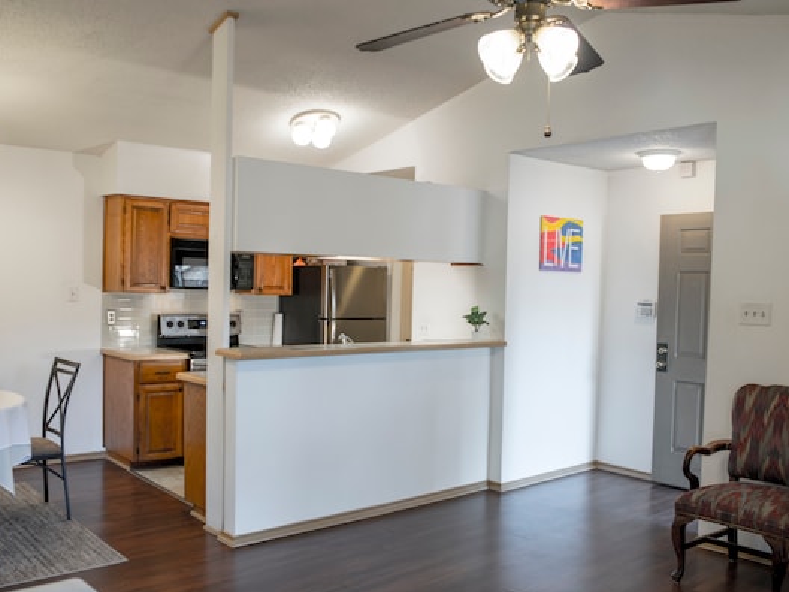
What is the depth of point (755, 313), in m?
3.965
